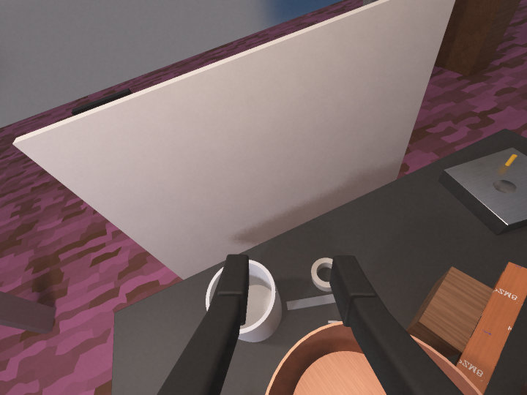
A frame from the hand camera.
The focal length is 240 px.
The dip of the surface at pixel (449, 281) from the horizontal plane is 1 deg.
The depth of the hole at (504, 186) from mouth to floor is 1 in.
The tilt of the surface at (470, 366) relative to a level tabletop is 12 deg.
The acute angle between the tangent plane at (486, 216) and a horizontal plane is 90 deg.
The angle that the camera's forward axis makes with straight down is 41 deg.
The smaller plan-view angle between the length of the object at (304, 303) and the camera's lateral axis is 6 deg.
